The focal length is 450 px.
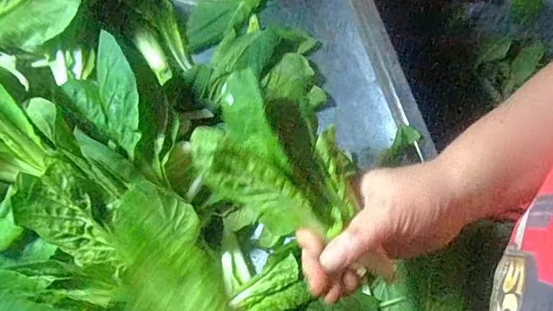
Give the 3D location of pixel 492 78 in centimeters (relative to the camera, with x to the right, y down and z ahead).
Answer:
(43.9, -15.7, 91.7)

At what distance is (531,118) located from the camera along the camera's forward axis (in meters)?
0.334

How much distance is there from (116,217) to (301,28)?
318 millimetres

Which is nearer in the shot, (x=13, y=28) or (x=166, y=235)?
(x=166, y=235)

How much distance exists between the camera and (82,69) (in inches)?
18.61

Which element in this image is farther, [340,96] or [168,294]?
[340,96]

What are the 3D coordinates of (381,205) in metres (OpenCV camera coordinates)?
(0.071, 0.034, 0.303)

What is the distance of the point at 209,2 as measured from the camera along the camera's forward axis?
576 mm

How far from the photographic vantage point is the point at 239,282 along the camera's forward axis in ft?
1.506

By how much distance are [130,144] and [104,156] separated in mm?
32

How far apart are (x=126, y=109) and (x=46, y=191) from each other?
0.094m

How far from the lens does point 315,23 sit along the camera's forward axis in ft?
1.857

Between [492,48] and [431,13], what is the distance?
6.67 inches

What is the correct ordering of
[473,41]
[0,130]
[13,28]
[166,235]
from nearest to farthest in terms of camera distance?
[166,235] → [0,130] → [13,28] → [473,41]

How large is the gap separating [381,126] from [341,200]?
0.787 feet

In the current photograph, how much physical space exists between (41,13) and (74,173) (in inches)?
6.99

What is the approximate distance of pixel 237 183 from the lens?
30.3 cm

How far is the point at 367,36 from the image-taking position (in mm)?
540

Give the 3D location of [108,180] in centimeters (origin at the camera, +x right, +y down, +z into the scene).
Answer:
(-14.1, 2.1, 38.1)

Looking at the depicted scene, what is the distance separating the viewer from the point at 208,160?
0.937 ft

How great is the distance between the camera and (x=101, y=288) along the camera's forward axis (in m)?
0.392

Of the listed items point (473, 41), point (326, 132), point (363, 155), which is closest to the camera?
point (326, 132)

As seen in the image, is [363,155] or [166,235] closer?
[166,235]
